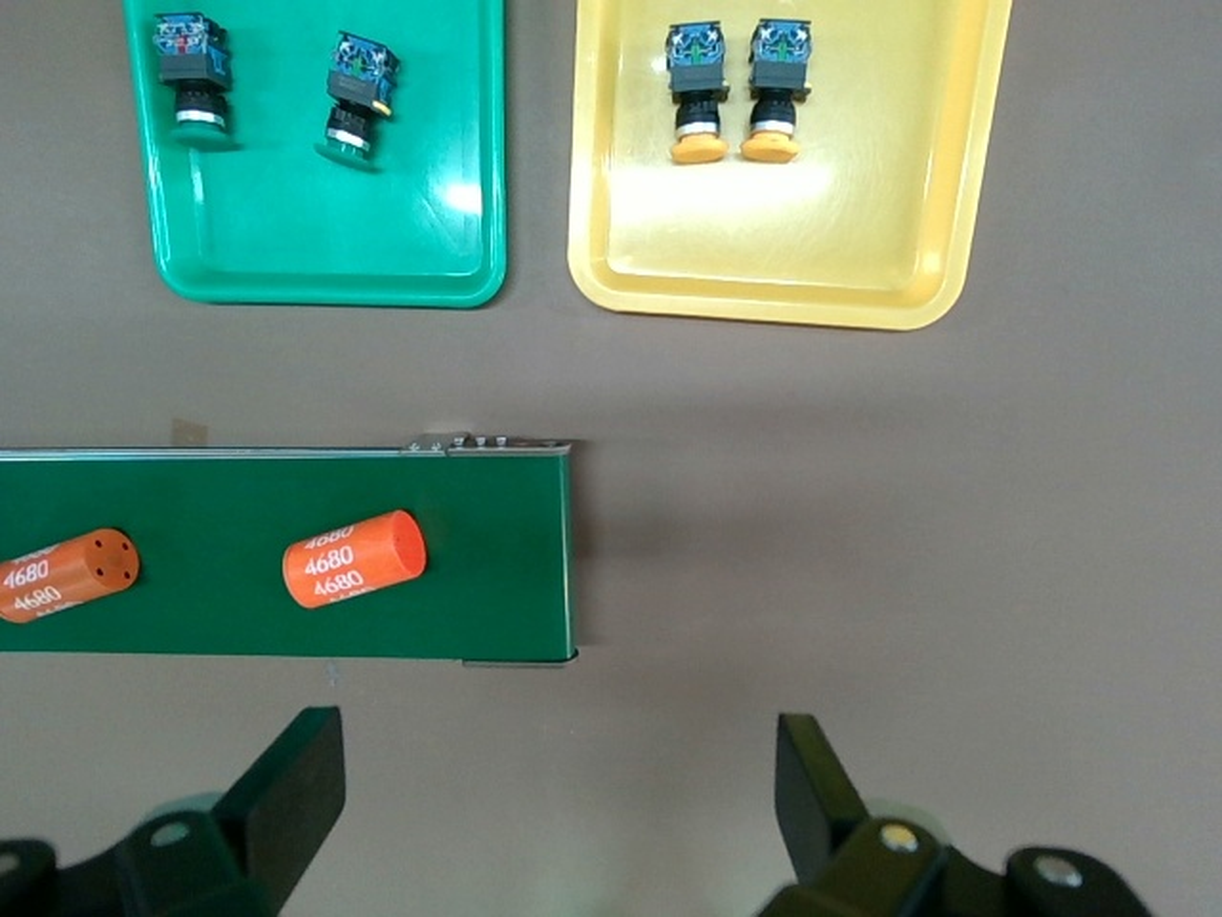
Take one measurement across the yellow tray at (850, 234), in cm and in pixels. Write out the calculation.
True span ≈ 26.9 cm
Edge pixels: (574, 150), (982, 166)
Apparent span = √((982 − 574)² + (166 − 150)²) = 408 px
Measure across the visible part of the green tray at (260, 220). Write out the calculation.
True span ≈ 25.1 cm
Edge pixels: (144, 153), (503, 153)
Apparent span = 503 − 144 = 359 px
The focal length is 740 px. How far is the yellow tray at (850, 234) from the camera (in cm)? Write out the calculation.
Distance from the camera = focal length × true span ÷ apparent span = 740 × 26.9 ÷ 408 = 48.8 cm
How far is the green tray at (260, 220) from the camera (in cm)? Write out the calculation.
Distance from the camera = focal length × true span ÷ apparent span = 740 × 25.1 ÷ 359 = 51.7 cm
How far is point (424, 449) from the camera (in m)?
0.504
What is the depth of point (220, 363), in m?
0.560
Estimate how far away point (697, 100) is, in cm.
47.5
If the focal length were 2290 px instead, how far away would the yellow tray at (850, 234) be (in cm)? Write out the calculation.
Distance from the camera = focal length × true span ÷ apparent span = 2290 × 26.9 ÷ 408 = 151.0 cm
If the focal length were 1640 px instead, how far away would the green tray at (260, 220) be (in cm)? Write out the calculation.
Distance from the camera = focal length × true span ÷ apparent span = 1640 × 25.1 ÷ 359 = 114.7 cm
